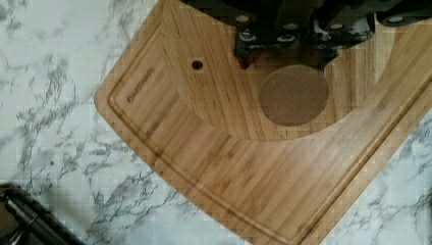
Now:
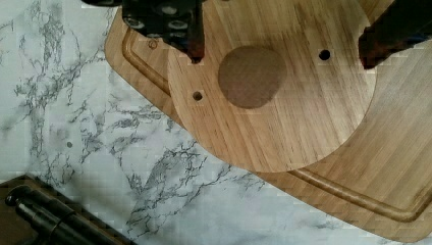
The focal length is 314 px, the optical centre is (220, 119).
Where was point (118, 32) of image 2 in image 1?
[107, 87]
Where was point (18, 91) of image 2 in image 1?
[20, 116]
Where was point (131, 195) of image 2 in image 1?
[94, 209]
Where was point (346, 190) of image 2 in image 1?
[252, 219]
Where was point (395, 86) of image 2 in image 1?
[287, 149]
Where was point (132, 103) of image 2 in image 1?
[108, 137]
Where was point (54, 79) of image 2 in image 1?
[51, 111]
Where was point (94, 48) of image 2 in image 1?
[86, 94]
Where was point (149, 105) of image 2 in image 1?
[120, 140]
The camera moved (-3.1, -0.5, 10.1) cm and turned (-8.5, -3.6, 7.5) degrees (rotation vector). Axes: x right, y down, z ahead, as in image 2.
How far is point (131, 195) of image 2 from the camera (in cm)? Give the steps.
Same point in image 1: (94, 209)
Lens distortion: small
With the camera's turn undone = (94, 209) rotated by (8.5, 3.6, -7.5) degrees = (129, 172)
Parallax in y = 172 - 195 = -23 px
Pixels from centre = 172 - 119 = 53 px
Depth = (focal length * move down - pixels from centre * move ahead) / parallax = (314 * (-0.5) - 53 * 10.1) / (-23) = (-157 - 535.3) / (-23) = -692.3 / (-23) = 30.1 cm
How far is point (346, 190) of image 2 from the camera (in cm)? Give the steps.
Same point in image 1: (252, 219)
Lens distortion: small
With the camera's turn undone = (252, 219) rotated by (8.5, 3.6, -7.5) degrees = (280, 164)
Parallax in x = 280 - 346 = -66 px
Pixels from centre = 280 - 220 = 60 px
Depth = (focal length * move right - pixels from centre * move ahead) / parallax = (314 * (-3.1) - 60 * 10.1) / (-66) = (-973.4 - 606) / (-66) = -1579.4 / (-66) = 23.9 cm
